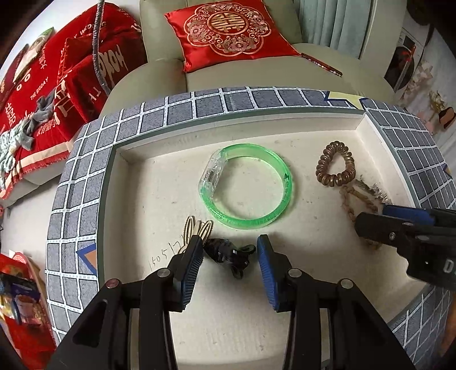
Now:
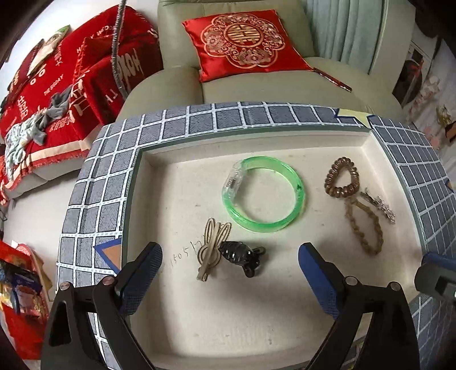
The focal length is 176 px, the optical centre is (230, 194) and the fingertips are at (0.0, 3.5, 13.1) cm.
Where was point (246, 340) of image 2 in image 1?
[236, 347]
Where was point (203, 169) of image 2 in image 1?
[181, 162]
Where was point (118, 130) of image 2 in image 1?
[97, 128]
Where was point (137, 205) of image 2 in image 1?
[111, 205]
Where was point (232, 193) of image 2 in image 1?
[210, 187]
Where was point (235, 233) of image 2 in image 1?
[217, 231]
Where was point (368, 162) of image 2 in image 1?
[363, 147]
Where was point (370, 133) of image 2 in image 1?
[365, 115]
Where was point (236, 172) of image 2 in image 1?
[214, 163]
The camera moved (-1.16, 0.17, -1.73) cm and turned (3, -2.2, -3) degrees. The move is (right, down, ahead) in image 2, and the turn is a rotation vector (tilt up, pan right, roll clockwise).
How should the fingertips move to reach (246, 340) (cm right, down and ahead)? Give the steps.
In image 1: (236, 347)
Lens distortion: too large to triangulate
Depth by eye ≈ 10.7 cm
Right of the camera ≈ 1.3 cm
Down from the camera ≈ 12.0 cm
From the fingertips = (right, down, depth) - fingertips = (1.3, 12.0, 10.7) - (0.0, 3.5, 13.1) = (1.3, 8.5, -2.4) cm
Is that point where the fingertips would close? no
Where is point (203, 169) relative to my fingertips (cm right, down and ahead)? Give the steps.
In image 1: (181, 162)
Lens distortion: too large to triangulate
Depth by eye ≈ 18.6 cm
Right of the camera = (x - centre x) * depth / focal length = (203 - 230) * 18.6 / 176 = -2.9 cm
Down from the camera = (y - centre y) * depth / focal length = (169 - 194) * 18.6 / 176 = -2.6 cm
From the fingertips = (right, down, depth) - fingertips = (-2.9, -2.6, 18.6) - (0.0, 3.5, 13.1) = (-2.9, -6.1, 5.5) cm
Is that point where the fingertips would close? no
